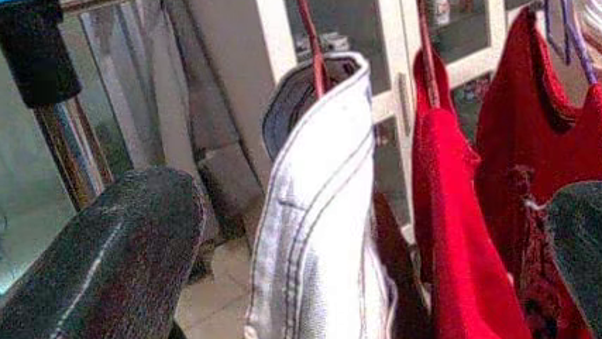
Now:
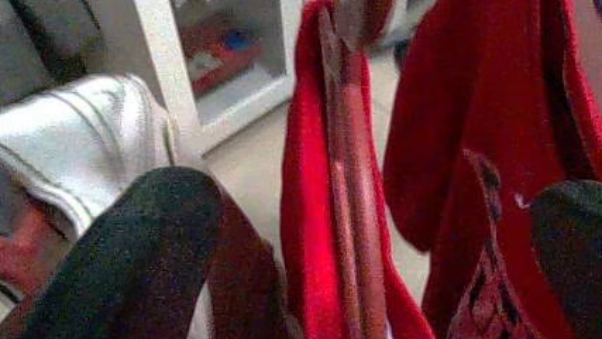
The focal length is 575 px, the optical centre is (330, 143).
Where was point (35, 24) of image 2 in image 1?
[216, 187]
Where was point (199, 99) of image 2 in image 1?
hidden
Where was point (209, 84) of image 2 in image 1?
hidden
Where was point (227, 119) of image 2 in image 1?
hidden
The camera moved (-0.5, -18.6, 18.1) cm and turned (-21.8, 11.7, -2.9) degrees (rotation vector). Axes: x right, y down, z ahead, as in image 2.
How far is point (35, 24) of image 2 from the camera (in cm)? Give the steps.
Same point in image 1: (216, 187)
Lens distortion: small
Without the rotation = (216, 187) rotated by (21.8, -11.7, 2.9) degrees = (80, -53)
Shift in y = -53 - 24 = -77 px
Pixels from centre = -53 - 143 = -196 px
Depth = (focal length * move down - pixels from centre * move ahead) / shift = (575 * (-18.6) - (-196) * 18.1) / (-77) = (-10695 - (-3547.6)) / (-77) = -7147.4 / (-77) = 92.8 cm
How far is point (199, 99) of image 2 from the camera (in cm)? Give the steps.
Same point in image 1: hidden, so can't triangulate
Depth ≈ 110.8 cm
